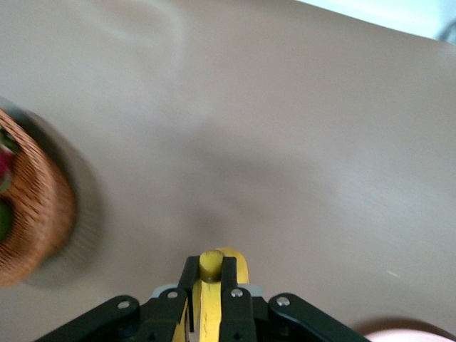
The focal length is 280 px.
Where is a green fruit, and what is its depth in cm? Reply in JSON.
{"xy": [7, 216], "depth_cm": 44.9}
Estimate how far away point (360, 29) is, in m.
0.347
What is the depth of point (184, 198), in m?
0.405
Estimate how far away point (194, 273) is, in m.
0.140
